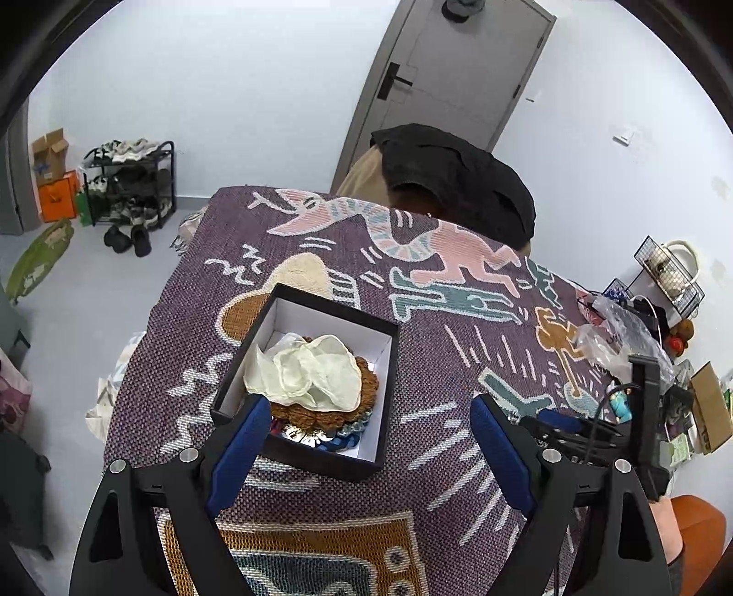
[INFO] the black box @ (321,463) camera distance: 15.8 centimeters
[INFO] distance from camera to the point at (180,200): 141.2 centimeters
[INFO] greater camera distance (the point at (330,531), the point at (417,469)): The point at (417,469)
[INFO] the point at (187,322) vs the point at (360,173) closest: The point at (187,322)
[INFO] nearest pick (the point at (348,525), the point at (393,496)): The point at (348,525)
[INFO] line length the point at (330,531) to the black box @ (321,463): 5.7 centimeters
